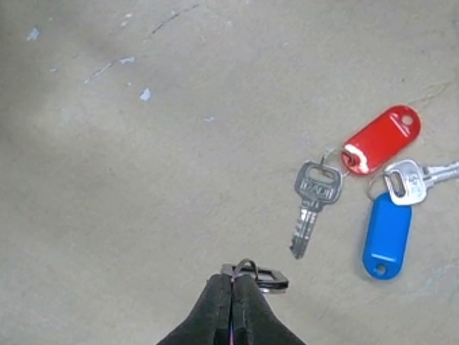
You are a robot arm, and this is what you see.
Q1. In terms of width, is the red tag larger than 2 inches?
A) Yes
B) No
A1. B

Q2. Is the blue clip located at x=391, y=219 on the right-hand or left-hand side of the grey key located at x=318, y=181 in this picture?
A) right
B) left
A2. A

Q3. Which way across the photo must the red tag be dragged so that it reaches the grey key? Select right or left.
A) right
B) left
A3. B

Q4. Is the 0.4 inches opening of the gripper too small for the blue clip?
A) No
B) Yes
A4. B

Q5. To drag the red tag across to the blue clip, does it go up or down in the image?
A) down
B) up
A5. A

